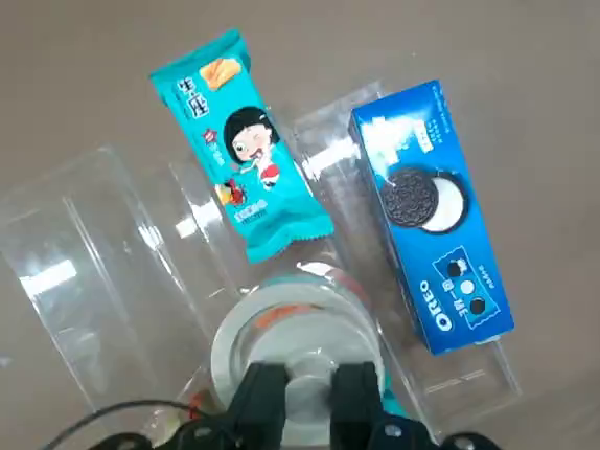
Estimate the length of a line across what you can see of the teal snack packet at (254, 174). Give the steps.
Physical span ≈ 11.7 cm
Opposite edges: (193, 52), (289, 243)
Apparent span = sqrt((289 - 193)^2 + (243 - 52)^2) = 214 px
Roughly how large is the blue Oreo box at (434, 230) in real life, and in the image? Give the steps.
Physical span ≈ 17.2 cm
Opposite edges: (392, 96), (471, 344)
Apparent span = sqrt((471 - 392)^2 + (344 - 96)^2) = 260 px
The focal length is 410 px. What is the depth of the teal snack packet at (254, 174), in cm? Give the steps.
Distance from the camera = focal length * physical span / apparent span = 410 * 11.7 / 214 = 22.4 cm
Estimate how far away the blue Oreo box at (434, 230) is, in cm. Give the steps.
Distance from the camera = focal length * physical span / apparent span = 410 * 17.2 / 260 = 27.1 cm
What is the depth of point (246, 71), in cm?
21.7
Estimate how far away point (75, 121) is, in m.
0.337
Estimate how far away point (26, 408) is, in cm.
36.1
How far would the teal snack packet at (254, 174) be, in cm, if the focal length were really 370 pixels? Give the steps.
Distance from the camera = focal length * physical span / apparent span = 370 * 11.7 / 214 = 20.2 cm
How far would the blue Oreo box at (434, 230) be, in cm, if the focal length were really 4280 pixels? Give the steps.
Distance from the camera = focal length * physical span / apparent span = 4280 * 17.2 / 260 = 283.1 cm
